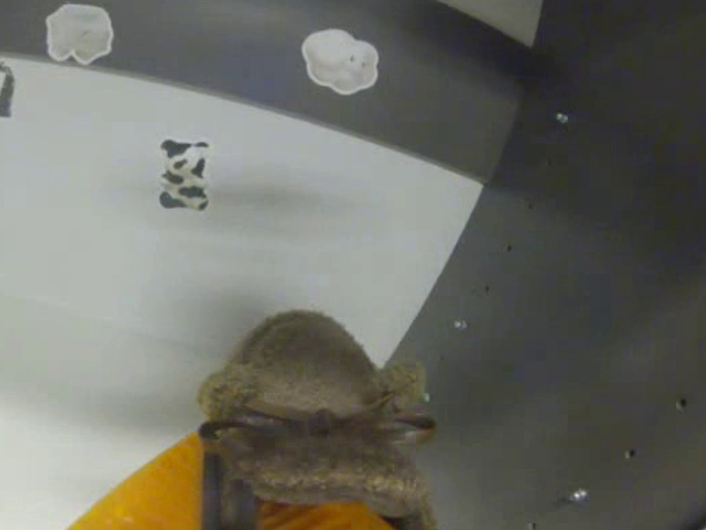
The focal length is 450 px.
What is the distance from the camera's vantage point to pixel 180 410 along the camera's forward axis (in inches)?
10.08

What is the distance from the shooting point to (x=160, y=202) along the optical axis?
25.0 cm

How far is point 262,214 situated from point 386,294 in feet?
0.381

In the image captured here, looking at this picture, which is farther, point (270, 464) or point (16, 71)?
point (16, 71)

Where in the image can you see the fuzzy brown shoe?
(309, 404)

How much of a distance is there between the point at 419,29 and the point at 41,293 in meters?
0.339

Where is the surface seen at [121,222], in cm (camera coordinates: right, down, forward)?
(-14.9, -3.1, 24.9)

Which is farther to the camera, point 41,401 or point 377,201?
point 377,201

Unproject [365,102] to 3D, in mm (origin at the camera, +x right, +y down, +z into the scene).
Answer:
(13, -112, 251)

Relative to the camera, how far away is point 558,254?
0.215 meters

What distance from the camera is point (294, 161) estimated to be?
25.9cm

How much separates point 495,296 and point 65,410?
0.273 metres

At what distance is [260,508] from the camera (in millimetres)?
92

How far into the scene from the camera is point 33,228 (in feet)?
0.765

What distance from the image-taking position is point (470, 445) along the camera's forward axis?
8.81 inches

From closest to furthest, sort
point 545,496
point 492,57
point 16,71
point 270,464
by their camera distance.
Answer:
point 270,464 < point 545,496 < point 16,71 < point 492,57

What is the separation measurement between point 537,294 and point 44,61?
0.325 m

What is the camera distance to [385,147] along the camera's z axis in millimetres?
268
